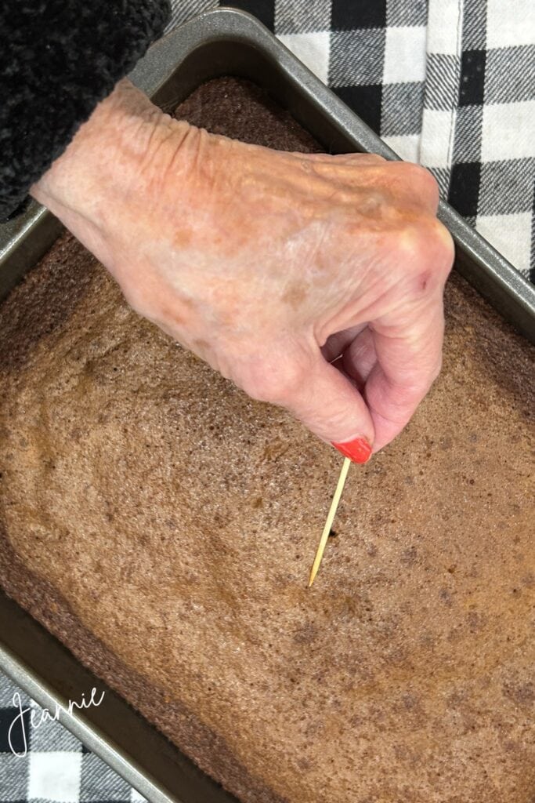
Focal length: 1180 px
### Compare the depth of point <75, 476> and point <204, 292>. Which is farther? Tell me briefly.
Between point <75, 476> and point <204, 292>, the one lying at greater depth is point <75, 476>.

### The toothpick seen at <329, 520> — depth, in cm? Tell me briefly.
The distance between the lens and the toothpick seen at <329, 520> is 45.0 centimeters.

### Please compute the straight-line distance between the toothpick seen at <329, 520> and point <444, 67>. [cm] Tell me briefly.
The real-world distance between the toothpick seen at <329, 520> and point <444, 67> is approximately 18.6 centimeters.

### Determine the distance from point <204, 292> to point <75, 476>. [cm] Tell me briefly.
Point <75, 476> lies at a distance from point <204, 292> of about 13.1 centimeters.

